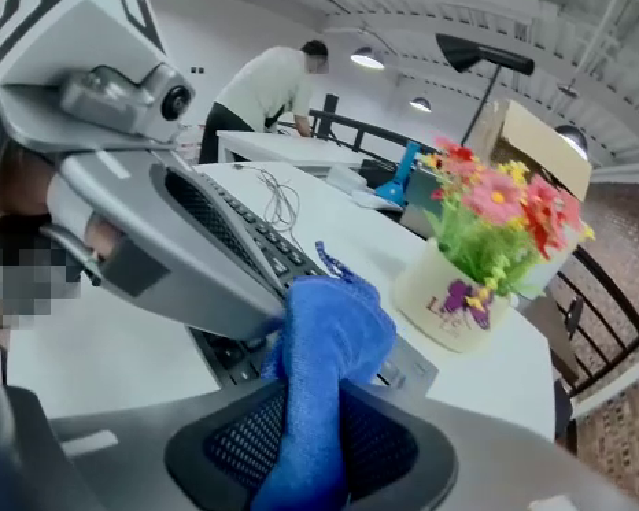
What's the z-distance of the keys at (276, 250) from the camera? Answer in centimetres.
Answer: 21cm.
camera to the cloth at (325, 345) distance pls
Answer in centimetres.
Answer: 10cm.
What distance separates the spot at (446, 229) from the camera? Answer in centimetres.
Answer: 20cm.
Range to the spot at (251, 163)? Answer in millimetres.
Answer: 541mm.
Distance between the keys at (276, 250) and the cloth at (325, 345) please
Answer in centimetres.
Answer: 13cm.
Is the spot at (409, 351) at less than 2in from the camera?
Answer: No.
